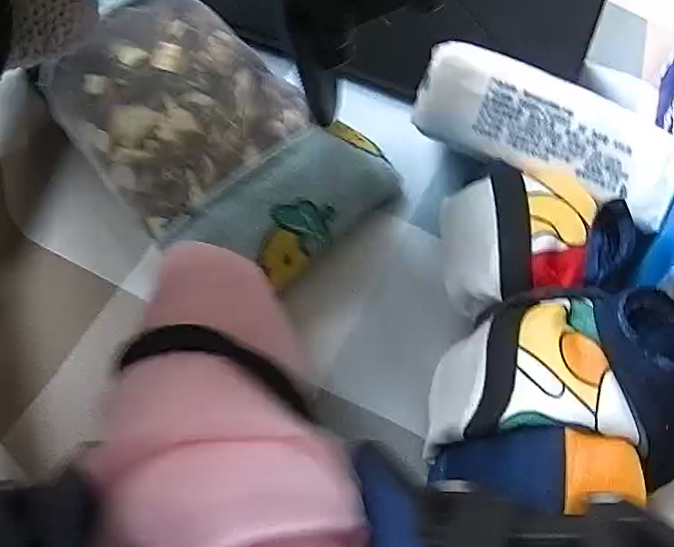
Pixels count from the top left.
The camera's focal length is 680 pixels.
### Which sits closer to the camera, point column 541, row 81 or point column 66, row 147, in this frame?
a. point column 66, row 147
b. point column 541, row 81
b

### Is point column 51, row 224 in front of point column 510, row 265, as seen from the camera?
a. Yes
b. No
b

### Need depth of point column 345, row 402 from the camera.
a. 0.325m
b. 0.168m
b

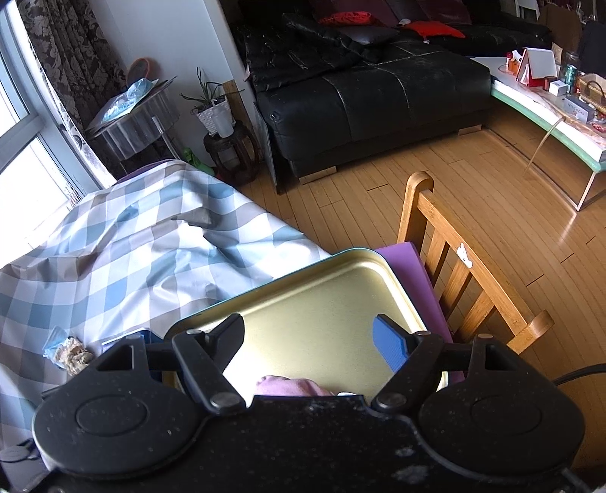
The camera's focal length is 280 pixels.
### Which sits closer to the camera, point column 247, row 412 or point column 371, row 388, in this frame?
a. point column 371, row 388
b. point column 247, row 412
b

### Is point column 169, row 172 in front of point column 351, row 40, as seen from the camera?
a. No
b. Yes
b

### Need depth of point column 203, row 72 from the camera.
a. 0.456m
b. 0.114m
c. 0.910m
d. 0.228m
c

